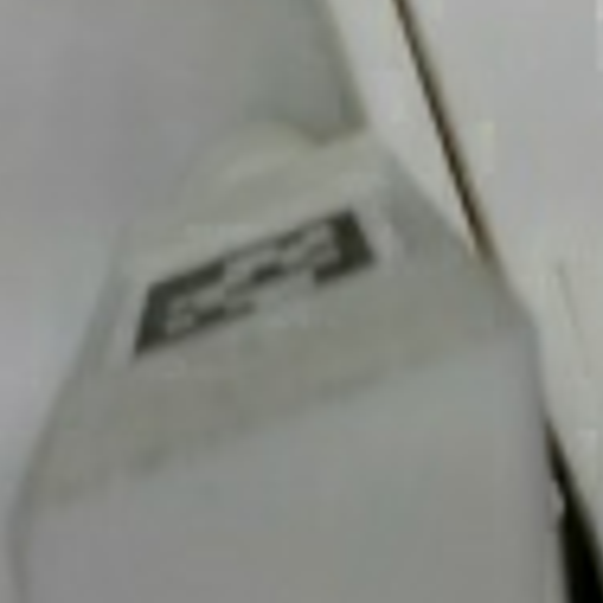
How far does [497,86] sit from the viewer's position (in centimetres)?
12.2

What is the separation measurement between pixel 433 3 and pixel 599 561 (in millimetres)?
45

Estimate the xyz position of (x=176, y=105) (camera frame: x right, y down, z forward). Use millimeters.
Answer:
(-19, -16, 148)

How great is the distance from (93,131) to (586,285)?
0.233ft

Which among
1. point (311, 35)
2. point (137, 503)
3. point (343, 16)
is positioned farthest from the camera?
point (311, 35)

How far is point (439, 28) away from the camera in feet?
0.398

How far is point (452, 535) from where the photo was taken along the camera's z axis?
61 mm

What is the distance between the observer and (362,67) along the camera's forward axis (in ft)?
0.398

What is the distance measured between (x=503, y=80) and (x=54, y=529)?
0.252ft

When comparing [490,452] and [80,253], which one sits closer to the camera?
[490,452]

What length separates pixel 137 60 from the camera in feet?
0.484

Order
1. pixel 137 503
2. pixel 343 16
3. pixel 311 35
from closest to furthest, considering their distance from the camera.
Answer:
pixel 137 503 → pixel 343 16 → pixel 311 35

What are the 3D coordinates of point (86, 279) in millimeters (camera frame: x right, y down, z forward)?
(-32, -2, 152)

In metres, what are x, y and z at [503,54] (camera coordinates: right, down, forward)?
(0.024, -0.017, 0.122)

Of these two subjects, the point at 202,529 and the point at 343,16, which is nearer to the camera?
the point at 202,529

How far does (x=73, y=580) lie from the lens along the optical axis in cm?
6.0

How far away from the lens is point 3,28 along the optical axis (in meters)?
0.146

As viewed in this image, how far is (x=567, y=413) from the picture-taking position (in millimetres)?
126

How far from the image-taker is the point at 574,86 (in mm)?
122

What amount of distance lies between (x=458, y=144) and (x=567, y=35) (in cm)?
1.5

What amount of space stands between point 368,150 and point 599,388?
32mm
